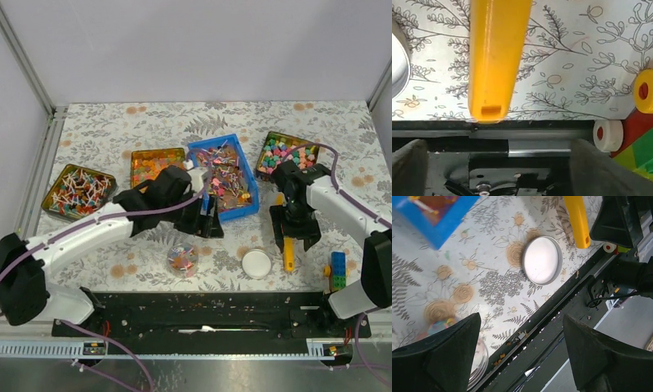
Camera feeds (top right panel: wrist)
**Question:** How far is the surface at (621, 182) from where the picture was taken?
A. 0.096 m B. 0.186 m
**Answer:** A

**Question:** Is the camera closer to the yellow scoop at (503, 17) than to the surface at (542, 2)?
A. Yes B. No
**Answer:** A

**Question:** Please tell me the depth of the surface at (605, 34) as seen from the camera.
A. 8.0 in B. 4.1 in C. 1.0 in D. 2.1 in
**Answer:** A

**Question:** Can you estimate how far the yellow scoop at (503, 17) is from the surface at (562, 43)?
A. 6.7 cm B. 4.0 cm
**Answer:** A

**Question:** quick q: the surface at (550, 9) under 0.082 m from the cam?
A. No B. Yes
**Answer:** A

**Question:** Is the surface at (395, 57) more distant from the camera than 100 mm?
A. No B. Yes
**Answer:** B

